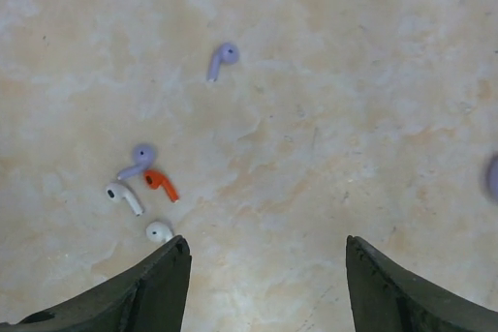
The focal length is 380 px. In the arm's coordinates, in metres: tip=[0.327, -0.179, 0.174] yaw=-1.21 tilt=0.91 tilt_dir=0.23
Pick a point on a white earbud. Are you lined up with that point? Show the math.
White earbud: at (118, 192)
Where the gripper would land, going straight down: (239, 226)
Offset right in the picture ≈ -0.091 m
Offset up in the picture ≈ 0.027 m
Picture right, in the arm's axes = (cos(yaw), sin(yaw)) = (cos(-1.21), sin(-1.21)) = (0.353, -0.936)
Picture up, in the arm's axes = (-sin(yaw), cos(yaw)) = (0.936, 0.353)
Move = offset right · picture right + offset up · picture up = -0.091 · (0.353, -0.936) + 0.027 · (0.936, 0.353) = (-0.007, 0.095) m
Target = tip + move = (0.327, -0.179) + (-0.007, 0.095) = (0.320, -0.084) m
Distance to move = √((-0.007)² + 0.095²) = 0.095 m
Lined up (within 0.02 m)? 0.095 ≥ 0.02, so no
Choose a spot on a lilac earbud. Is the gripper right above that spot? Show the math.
Lilac earbud: at (228, 54)
Where the gripper would land, going straight down: (239, 226)
Offset right in the picture ≈ -0.011 m
Offset up in the picture ≈ 0.133 m
Picture right, in the arm's axes = (cos(yaw), sin(yaw)) = (cos(-1.21), sin(-1.21)) = (0.353, -0.936)
Picture up, in the arm's axes = (-sin(yaw), cos(yaw)) = (0.936, 0.353)
Move = offset right · picture right + offset up · picture up = -0.011 · (0.353, -0.936) + 0.133 · (0.936, 0.353) = (0.121, 0.057) m
Target = tip + move = (0.327, -0.179) + (0.121, 0.057) = (0.448, -0.122) m
Distance to move = √(0.121² + 0.057²) = 0.134 m
Lined up (within 0.02 m)? 0.134 ≥ 0.02, so no
